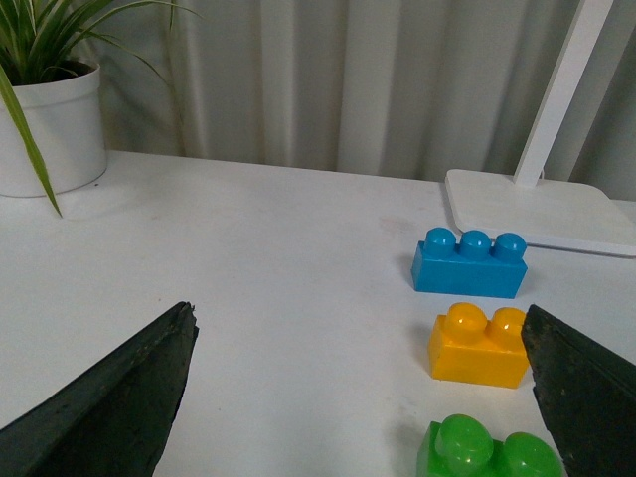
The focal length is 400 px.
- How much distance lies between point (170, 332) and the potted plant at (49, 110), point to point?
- 45.6 cm
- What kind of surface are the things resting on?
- A plain white tabletop
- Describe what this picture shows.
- Three toy blocks in blue, orange and green sit on a white table, with a potted plant and a grey curtain behind them and two dark gripper fingers at the lower edges.
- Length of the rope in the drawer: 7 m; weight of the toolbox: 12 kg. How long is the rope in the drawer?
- 7 m
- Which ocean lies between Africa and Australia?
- The Indian Ocean lies between Africa and Australia.
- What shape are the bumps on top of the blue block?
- They are rounded, like small domes.
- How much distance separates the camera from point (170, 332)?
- 8.4 cm
